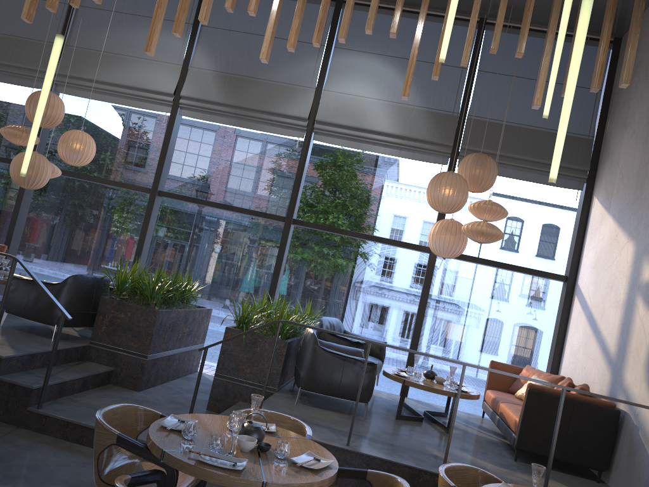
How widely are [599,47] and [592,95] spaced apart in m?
2.92

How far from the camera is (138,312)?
6181 mm

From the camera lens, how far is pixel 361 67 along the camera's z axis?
26.5ft

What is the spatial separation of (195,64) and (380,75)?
2763 millimetres

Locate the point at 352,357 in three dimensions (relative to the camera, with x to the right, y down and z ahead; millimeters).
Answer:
(278, 1120, 5533)

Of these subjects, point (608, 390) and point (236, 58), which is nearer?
point (608, 390)

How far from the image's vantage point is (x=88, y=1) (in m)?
8.74

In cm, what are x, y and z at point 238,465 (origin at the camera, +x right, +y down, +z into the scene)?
(-43, 112, 284)

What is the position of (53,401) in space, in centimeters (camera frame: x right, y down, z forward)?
(-246, 143, 510)

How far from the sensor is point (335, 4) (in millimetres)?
8196

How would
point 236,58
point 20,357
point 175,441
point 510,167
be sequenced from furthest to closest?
1. point 236,58
2. point 510,167
3. point 20,357
4. point 175,441

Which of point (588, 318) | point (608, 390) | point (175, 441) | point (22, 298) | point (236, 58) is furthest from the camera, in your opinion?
point (236, 58)

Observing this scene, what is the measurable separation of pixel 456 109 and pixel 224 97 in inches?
131

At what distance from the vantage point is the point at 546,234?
24076mm

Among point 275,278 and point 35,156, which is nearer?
point 35,156

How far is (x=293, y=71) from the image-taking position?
819cm

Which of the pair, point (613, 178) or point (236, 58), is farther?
point (236, 58)

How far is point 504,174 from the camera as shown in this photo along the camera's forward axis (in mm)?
7664

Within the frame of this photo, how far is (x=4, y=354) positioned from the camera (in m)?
4.93

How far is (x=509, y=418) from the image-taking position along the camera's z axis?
18.5 feet

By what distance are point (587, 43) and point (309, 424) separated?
637 cm

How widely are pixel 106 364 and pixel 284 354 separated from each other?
1.99 m

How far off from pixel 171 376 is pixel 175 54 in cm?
475
